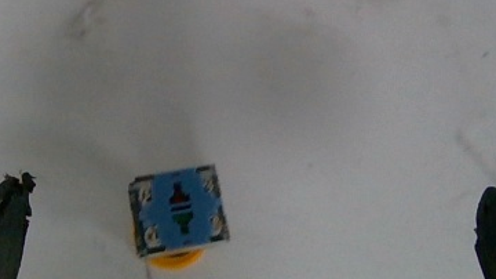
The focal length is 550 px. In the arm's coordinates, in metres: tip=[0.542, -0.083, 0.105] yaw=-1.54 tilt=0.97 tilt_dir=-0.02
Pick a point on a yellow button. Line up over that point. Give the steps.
Yellow button: at (181, 217)
Where the gripper would land: (191, 257)
Gap right in the picture ≈ -0.004 m
Gap up in the picture ≈ 0.014 m
Picture right, in the arm's axes = (cos(yaw), sin(yaw)) = (cos(-1.54), sin(-1.54)) = (0.031, -1.000)
Picture up, in the arm's axes = (-sin(yaw), cos(yaw)) = (1.000, 0.031)
Move = gap right * picture right + gap up * picture up = -0.004 * (0.031, -1.000) + 0.014 * (1.000, 0.031) = (0.014, 0.004) m
Goal = tip + move = (0.542, -0.083) + (0.014, 0.004) = (0.556, -0.079) m
Length of the move = sqrt(0.014^2 + 0.004^2) = 0.015 m
Lined up before moving (within 0.02 m)? 0.015 < 0.02, so yes
